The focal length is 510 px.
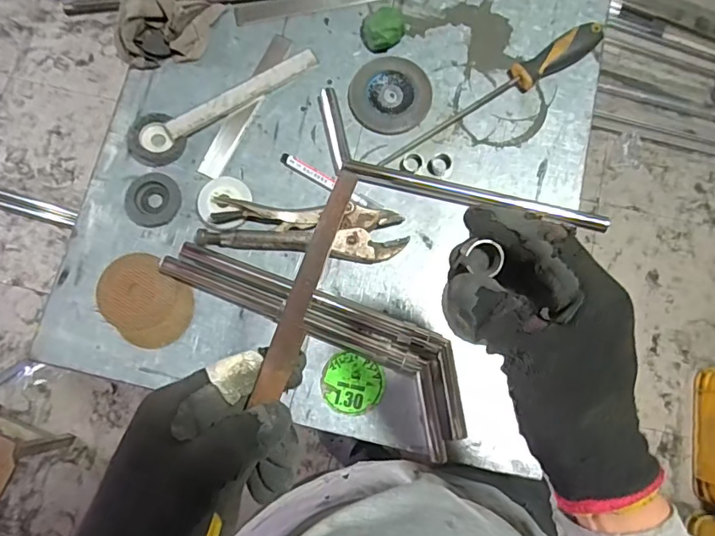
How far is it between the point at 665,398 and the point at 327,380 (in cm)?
125.1

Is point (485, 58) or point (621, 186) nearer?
point (485, 58)

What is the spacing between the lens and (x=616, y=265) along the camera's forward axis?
1445 millimetres

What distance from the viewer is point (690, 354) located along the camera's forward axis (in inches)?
55.30

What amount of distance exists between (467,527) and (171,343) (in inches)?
14.27

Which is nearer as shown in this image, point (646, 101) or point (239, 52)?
point (239, 52)

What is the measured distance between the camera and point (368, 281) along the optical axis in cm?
55.9

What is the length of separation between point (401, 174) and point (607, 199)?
1147mm

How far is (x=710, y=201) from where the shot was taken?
4.910 feet

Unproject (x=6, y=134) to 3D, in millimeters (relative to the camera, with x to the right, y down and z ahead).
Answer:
(-1077, -412, 1599)

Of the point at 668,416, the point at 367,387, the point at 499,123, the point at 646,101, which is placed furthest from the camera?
the point at 646,101

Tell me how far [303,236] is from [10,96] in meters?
1.56

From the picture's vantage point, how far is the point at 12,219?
5.118 feet

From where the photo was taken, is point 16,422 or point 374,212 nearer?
point 374,212

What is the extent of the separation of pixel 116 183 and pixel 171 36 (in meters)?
0.18

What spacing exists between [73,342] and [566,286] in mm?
514

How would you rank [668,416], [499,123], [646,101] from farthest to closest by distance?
[646,101]
[668,416]
[499,123]

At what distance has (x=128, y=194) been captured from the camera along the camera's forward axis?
57.7 centimetres

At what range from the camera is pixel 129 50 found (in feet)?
1.97

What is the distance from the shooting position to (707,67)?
164.4cm

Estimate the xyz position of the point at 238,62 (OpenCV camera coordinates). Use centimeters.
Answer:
(-14.2, -24.7, 61.4)

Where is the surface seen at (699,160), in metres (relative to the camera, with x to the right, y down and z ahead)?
(1.064, -0.335, 1.531)

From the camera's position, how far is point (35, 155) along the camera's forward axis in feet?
5.18
